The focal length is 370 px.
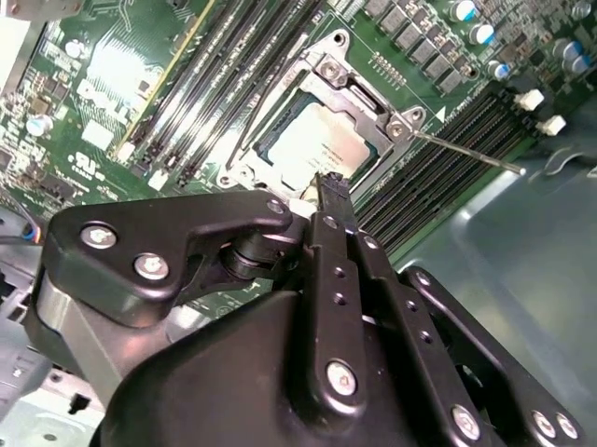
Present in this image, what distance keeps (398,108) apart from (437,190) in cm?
5.5

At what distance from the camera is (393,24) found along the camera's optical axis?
164mm

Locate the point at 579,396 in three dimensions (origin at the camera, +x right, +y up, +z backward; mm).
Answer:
(97, -60, -126)

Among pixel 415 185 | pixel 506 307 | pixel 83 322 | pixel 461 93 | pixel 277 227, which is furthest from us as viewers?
pixel 415 185

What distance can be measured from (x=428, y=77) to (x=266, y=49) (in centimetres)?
8.1

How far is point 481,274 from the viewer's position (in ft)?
0.612

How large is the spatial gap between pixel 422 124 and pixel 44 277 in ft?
0.590

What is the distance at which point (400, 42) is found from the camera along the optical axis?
0.549 ft

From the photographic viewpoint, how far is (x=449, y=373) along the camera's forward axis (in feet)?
0.251

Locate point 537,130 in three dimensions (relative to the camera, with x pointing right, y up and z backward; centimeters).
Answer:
(12.1, 4.6, -18.5)

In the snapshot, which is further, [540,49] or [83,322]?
[540,49]

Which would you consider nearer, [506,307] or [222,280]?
[222,280]

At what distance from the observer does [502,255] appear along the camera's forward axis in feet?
0.604

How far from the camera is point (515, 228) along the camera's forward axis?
0.187 metres

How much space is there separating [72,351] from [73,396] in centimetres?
14.0

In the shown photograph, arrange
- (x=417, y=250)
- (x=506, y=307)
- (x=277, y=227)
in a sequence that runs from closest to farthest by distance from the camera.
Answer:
(x=277, y=227) < (x=506, y=307) < (x=417, y=250)

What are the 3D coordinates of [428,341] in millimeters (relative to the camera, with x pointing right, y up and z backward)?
(30, -28, -85)

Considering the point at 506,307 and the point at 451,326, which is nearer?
the point at 451,326

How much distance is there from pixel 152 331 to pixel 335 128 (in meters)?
0.143

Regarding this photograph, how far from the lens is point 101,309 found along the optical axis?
68 millimetres

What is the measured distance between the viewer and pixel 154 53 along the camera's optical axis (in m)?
0.174

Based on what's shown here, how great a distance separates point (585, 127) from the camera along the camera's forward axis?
0.605 feet

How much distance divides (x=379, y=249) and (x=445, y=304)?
2.7 cm
